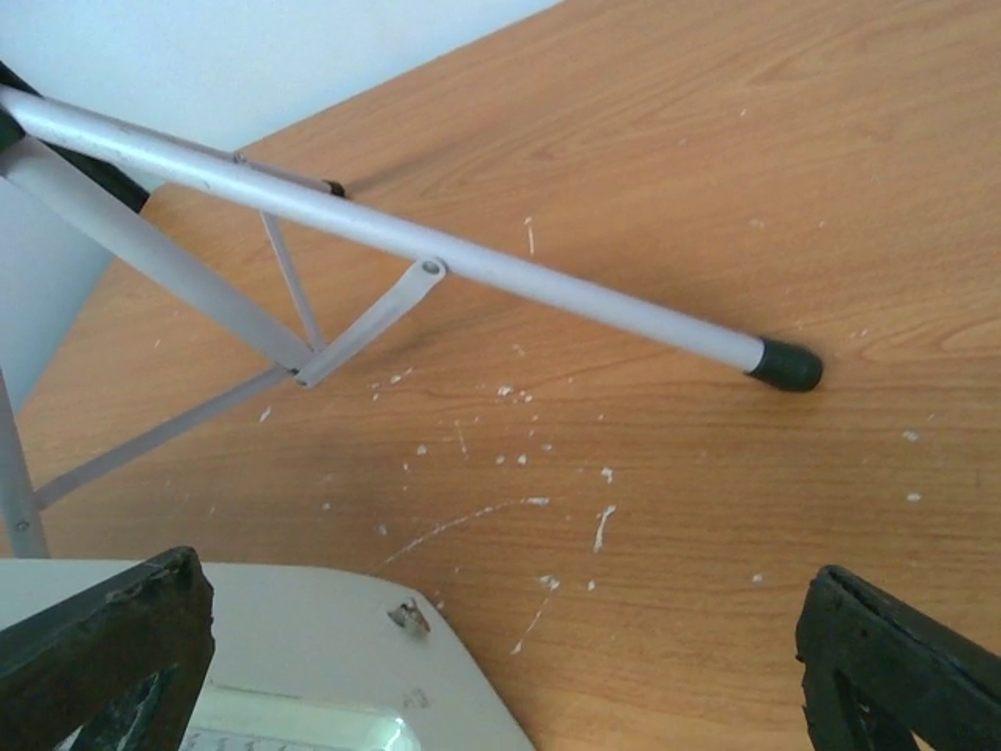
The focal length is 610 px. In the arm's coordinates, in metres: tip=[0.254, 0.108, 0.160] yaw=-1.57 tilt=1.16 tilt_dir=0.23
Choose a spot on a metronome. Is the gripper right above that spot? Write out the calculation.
Metronome: pixel (266, 657)
Where the gripper would land: (727, 704)
Error right in the image ≈ -0.107 m
Error up in the image ≈ 0.006 m
Image right, in the arm's axes = (cos(yaw), sin(yaw)) = (cos(-1.57), sin(-1.57)) = (0.001, -1.000)
Image up, in the arm's axes = (-sin(yaw), cos(yaw)) = (1.000, 0.001)
Move = error right · image right + error up · image up = -0.107 · (0.001, -1.000) + 0.006 · (1.000, 0.001) = (0.006, 0.107) m
Target = tip + move = (0.254, 0.108) + (0.006, 0.107) = (0.260, 0.215) m
Length of the move = √(0.006² + 0.107²) = 0.107 m
Lined up (within 0.02 m)? 0.107 ≥ 0.02, so no
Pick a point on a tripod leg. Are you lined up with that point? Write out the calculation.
Tripod leg: pixel (468, 258)
Where the gripper would land: (727, 704)
Error right in the image ≈ -0.040 m
Error up in the image ≈ 0.132 m
Image right, in the arm's axes = (cos(yaw), sin(yaw)) = (cos(-1.57), sin(-1.57)) = (0.001, -1.000)
Image up, in the arm's axes = (-sin(yaw), cos(yaw)) = (1.000, 0.001)
Move = error right · image right + error up · image up = -0.040 · (0.001, -1.000) + 0.132 · (1.000, 0.001) = (0.132, 0.040) m
Target = tip + move = (0.254, 0.108) + (0.132, 0.040) = (0.386, 0.148) m
Length of the move = √(0.132² + 0.040²) = 0.138 m
Lined up (within 0.02 m)? 0.138 ≥ 0.02, so no
